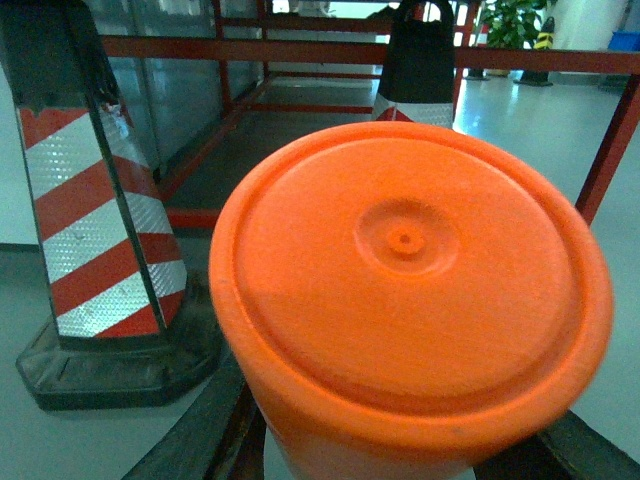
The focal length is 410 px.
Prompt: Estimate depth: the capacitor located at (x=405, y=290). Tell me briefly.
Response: Close to 2.4 inches.

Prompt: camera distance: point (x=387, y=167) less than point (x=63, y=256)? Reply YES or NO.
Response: YES.

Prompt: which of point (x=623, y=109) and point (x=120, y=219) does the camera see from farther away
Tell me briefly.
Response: It's point (x=623, y=109).

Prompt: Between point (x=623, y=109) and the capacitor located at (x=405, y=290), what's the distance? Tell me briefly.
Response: About 43.1 inches.

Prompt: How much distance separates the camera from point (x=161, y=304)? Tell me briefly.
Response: 28.8 inches or so.

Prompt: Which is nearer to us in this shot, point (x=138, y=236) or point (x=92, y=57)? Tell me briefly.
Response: Looks like point (x=92, y=57).

